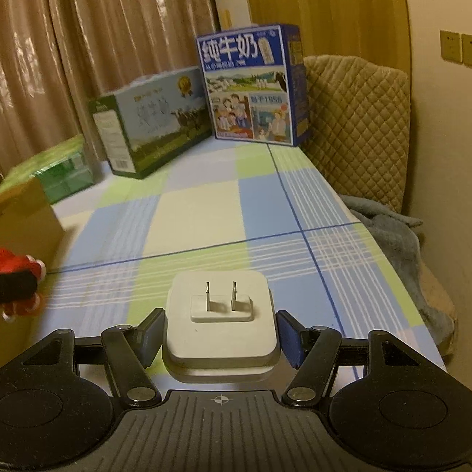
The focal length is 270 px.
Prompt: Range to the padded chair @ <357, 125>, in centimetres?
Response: Seen from the camera, the padded chair @ <357, 125> lies at a depth of 63.0 centimetres.

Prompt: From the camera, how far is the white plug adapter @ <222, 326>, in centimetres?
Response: The white plug adapter @ <222, 326> lies at roughly 11.7 centimetres from the camera.

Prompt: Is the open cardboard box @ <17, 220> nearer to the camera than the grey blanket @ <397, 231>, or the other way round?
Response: Of the grey blanket @ <397, 231> and the open cardboard box @ <17, 220>, the lower depth value goes to the open cardboard box.

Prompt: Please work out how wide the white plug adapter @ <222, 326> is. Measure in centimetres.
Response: Side to side, the width of the white plug adapter @ <222, 326> is about 4.9 centimetres.

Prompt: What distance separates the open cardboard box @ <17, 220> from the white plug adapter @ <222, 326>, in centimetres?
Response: The actual distance between the open cardboard box @ <17, 220> and the white plug adapter @ <222, 326> is close to 37.0 centimetres.

